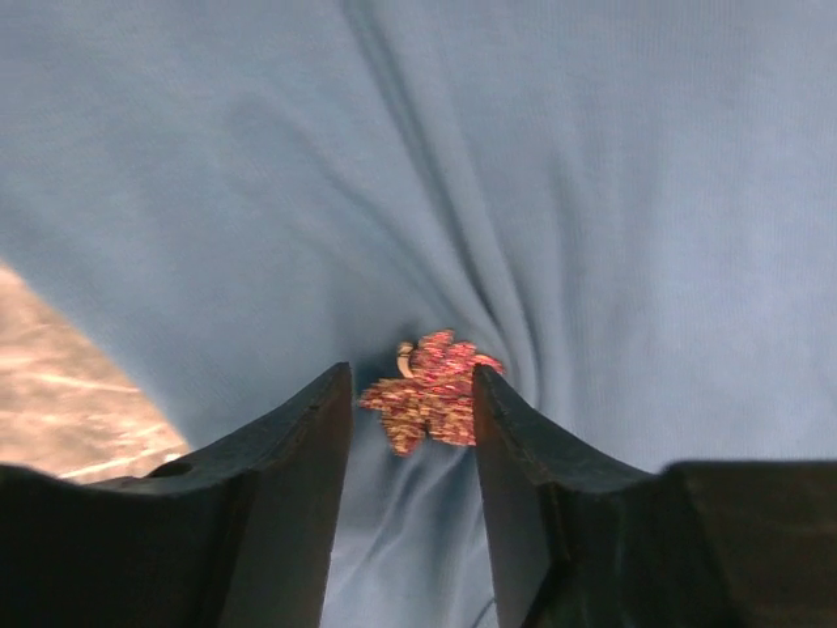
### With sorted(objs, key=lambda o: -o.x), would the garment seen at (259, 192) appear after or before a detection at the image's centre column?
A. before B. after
B. after

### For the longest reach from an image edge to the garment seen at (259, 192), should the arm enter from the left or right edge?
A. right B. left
A. right

